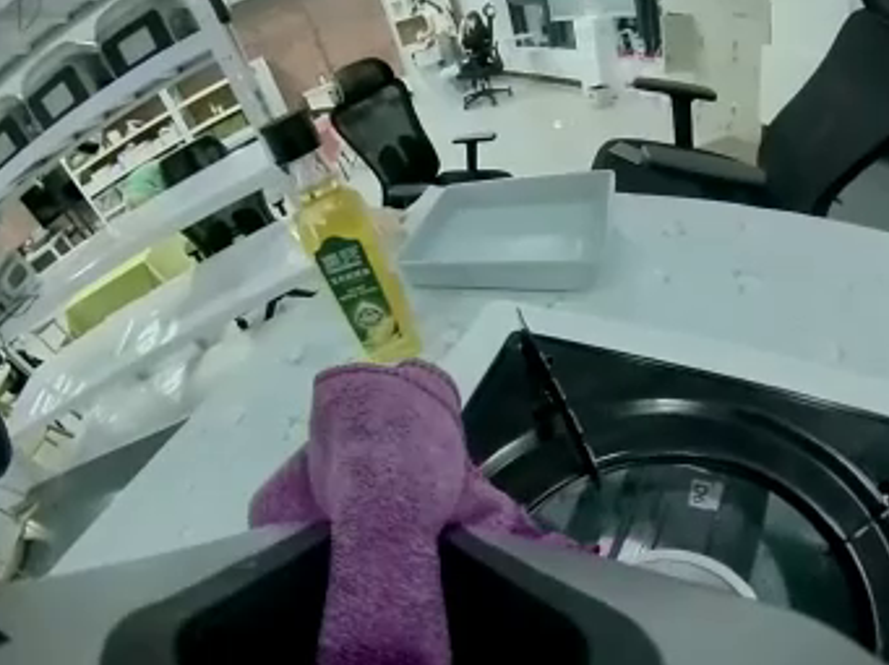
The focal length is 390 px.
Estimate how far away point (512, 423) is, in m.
0.16
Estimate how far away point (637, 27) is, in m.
2.90
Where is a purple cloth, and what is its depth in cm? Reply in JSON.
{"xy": [384, 468], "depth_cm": 9.6}
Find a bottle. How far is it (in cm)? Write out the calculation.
Pixel: (337, 236)
Edge pixels: (312, 255), (373, 224)
Size in pixels = sqrt((373 - 312)^2 + (255 - 224)^2) = 68 px
Actual size ≈ 4.6 cm
Depth = focal length * actual size / size in pixels = 390 * 4.6 / 68 = 26.4 cm
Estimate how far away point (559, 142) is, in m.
2.88
